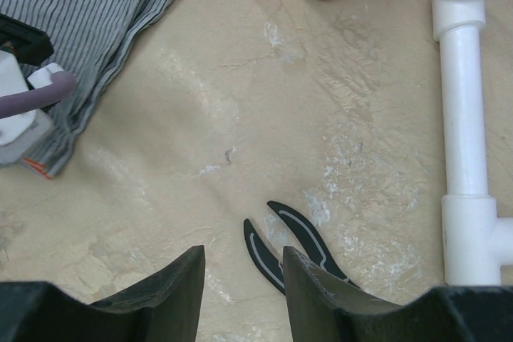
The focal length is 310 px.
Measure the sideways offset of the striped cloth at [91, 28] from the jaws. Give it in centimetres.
Looks like 14.7 cm left.
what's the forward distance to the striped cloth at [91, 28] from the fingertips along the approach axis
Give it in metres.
Something like 0.238 m.
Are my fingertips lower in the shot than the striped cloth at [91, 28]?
Yes.
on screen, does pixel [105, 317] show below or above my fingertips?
Pixel [105, 317] appears below the fingertips in the frame.
